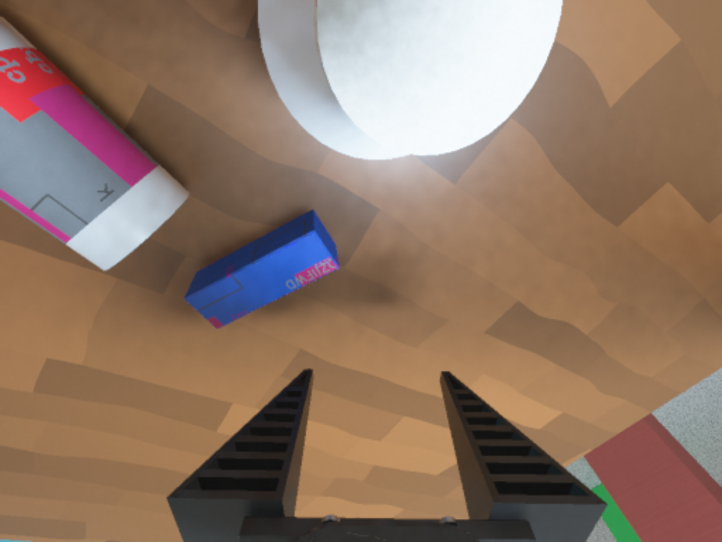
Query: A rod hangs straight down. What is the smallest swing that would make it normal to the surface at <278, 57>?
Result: approx. 62°
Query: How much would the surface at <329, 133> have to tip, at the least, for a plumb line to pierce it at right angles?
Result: approx. 62°
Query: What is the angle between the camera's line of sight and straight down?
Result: approx. 34°
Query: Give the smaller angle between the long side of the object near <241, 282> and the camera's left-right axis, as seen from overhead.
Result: approx. 26°
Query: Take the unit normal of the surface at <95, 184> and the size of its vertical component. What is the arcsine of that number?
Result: approx. 54°
